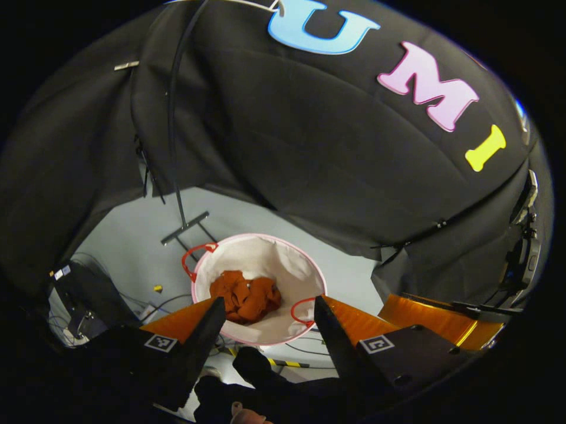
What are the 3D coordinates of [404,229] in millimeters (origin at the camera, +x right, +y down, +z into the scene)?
(416, 65, 549)

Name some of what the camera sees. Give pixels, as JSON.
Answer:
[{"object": "orange garment", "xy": [246, 297]}, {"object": "black equipment box", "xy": [82, 295]}]

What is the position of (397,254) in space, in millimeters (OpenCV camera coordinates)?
(432, 177, 602)

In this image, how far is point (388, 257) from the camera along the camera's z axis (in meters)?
0.651

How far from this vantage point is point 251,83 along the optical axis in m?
0.292

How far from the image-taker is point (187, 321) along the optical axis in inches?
3.41

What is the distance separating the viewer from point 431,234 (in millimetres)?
487

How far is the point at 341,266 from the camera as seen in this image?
710mm

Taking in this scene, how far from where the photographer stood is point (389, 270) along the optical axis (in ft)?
2.094

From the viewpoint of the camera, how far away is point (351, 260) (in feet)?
2.406

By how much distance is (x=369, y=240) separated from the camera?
2.139ft
